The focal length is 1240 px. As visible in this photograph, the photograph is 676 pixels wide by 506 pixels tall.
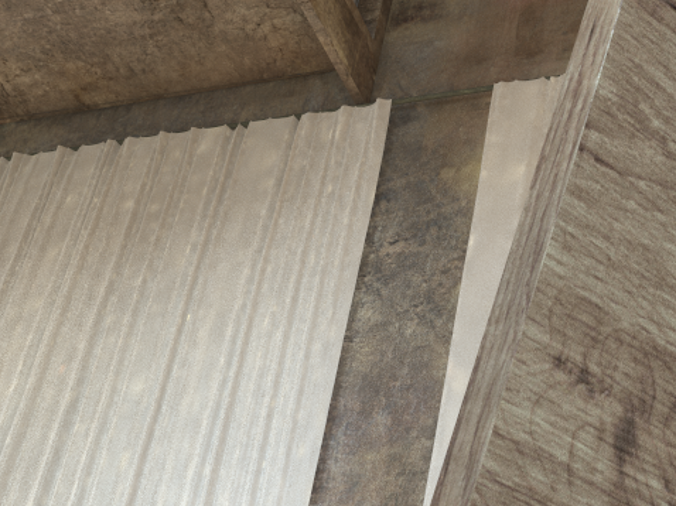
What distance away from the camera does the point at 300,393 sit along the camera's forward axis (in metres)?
9.87

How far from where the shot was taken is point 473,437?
1.41 feet

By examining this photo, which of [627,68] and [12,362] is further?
[12,362]

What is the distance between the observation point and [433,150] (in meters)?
11.2

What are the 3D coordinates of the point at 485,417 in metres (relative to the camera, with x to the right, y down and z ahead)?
(0.05, 0.06, 0.43)

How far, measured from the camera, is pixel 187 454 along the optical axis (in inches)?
393

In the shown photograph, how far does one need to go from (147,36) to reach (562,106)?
12326 millimetres

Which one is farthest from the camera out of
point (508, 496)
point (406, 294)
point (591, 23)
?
point (406, 294)

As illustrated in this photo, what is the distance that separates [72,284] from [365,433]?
3.56 meters

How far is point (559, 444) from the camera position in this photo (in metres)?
0.44

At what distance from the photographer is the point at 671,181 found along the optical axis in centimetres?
48

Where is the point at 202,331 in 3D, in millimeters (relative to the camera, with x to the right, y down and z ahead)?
(-1146, 678, 10723)

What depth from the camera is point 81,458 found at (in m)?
10.4

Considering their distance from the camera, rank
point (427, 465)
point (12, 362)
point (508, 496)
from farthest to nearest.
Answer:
point (12, 362) > point (427, 465) > point (508, 496)

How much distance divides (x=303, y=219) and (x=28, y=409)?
290 cm

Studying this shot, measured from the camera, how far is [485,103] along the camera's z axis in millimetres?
11249

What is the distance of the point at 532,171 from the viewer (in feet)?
33.8

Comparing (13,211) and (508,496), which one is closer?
(508,496)

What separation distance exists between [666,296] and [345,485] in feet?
29.7

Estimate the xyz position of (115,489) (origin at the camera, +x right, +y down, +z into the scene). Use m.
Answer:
(-1.80, 1.92, 10.09)

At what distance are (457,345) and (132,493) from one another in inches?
112

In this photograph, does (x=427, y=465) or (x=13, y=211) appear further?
(x=13, y=211)

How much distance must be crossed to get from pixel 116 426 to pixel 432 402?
273cm
